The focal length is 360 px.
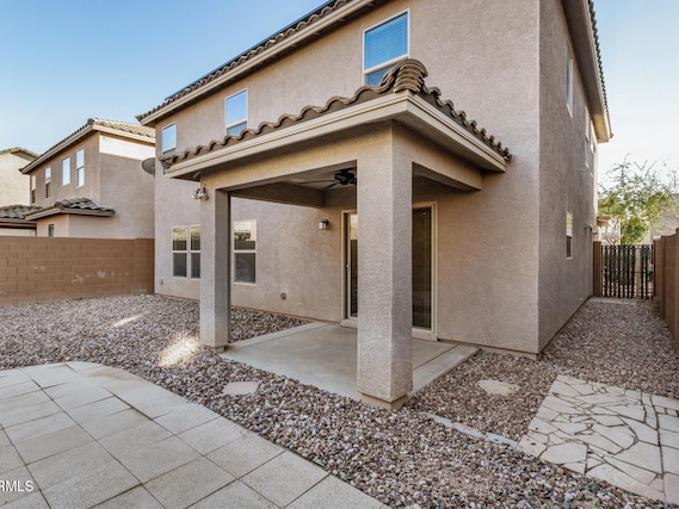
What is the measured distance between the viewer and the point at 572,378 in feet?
18.0

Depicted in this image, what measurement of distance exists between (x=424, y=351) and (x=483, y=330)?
1128 millimetres

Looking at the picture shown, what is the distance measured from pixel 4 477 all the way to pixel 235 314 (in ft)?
23.3

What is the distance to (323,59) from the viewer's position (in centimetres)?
863

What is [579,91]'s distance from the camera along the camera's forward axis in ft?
34.5

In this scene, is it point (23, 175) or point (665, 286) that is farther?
point (23, 175)

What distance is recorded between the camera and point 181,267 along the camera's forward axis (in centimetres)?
1292

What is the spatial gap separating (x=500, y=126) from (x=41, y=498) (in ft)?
24.5

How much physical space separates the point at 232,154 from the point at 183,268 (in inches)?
342

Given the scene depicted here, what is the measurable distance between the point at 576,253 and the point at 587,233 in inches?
149

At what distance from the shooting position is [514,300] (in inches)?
244

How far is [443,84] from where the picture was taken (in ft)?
22.9

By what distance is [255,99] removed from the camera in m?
10.2

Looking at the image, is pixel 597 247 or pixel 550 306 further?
pixel 597 247

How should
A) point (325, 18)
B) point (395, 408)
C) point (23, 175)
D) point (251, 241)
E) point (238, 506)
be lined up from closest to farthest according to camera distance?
point (238, 506)
point (395, 408)
point (325, 18)
point (251, 241)
point (23, 175)

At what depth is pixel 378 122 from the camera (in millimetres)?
3922

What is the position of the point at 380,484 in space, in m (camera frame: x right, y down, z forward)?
(0.32, 1.81, 2.87)

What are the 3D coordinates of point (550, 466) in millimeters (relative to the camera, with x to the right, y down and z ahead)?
(1833, 1848, 3212)

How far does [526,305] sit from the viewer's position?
6081 millimetres

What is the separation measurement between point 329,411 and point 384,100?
339cm

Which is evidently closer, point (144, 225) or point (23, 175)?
point (144, 225)

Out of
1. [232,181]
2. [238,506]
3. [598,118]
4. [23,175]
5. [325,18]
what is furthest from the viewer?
[23,175]

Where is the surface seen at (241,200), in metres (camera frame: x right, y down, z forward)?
(-2.91, -1.59, 10.72)
